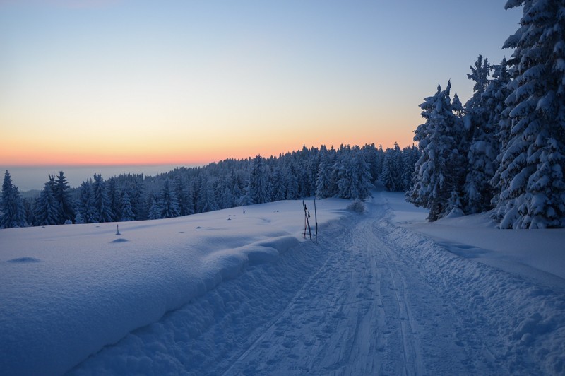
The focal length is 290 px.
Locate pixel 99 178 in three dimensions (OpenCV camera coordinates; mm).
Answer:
(-33893, -1763, 52781)

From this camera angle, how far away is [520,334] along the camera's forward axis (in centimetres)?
590

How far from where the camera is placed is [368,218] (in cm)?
3988

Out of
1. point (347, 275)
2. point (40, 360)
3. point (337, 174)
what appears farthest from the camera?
point (337, 174)

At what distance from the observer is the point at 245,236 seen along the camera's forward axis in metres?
14.1

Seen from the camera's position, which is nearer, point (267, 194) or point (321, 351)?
point (321, 351)

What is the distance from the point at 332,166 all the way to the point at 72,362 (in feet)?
221

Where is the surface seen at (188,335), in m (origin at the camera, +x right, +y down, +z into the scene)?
(-1.96, 3.08, 5.97)

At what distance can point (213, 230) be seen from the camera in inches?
671

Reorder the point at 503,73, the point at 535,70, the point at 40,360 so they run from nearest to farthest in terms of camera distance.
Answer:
the point at 40,360
the point at 535,70
the point at 503,73

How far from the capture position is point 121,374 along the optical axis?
4633mm

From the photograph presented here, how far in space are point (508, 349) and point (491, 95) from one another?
24774 mm

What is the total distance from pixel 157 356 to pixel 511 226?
17.7m

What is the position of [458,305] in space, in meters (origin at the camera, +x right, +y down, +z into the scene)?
(4.72, 3.16, 7.67)

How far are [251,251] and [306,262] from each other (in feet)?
10.3

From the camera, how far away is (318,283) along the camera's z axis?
32.4ft

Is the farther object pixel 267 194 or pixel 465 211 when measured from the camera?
pixel 267 194

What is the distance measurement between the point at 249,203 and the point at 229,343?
64.6 metres

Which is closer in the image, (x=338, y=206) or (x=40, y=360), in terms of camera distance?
(x=40, y=360)

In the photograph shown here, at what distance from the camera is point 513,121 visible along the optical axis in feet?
50.3

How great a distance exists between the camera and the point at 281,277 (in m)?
10.1

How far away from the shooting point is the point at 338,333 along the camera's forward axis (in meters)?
6.23

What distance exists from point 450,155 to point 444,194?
3673 mm
